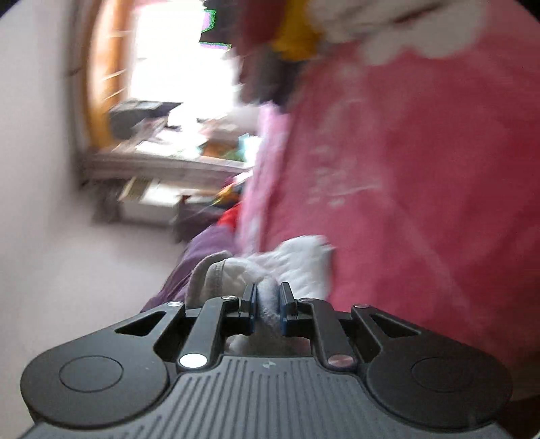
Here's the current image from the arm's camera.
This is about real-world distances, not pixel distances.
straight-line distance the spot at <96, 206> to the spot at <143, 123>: 1.07 m.
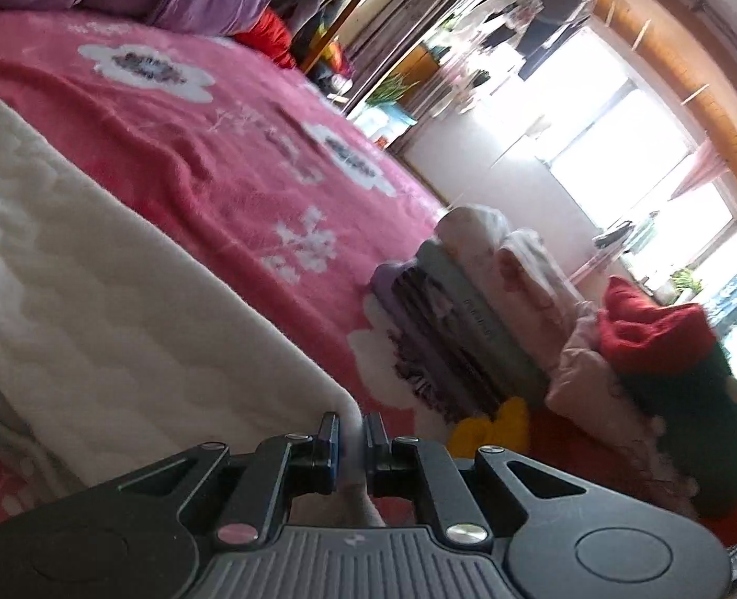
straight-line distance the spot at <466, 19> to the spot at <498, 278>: 2.53 m.
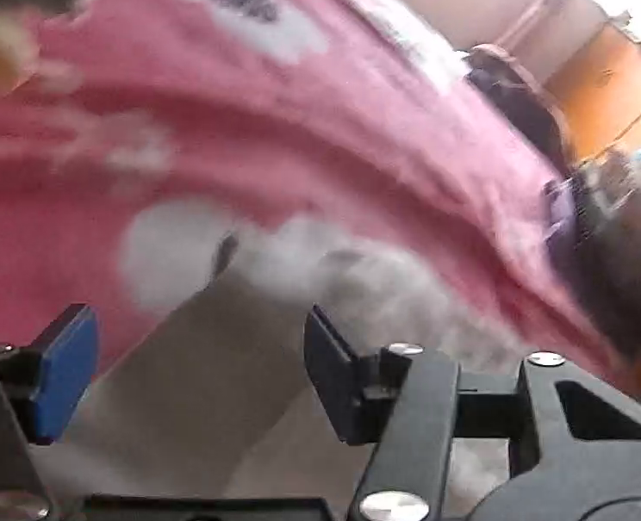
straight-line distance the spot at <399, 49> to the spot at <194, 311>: 0.63 m.
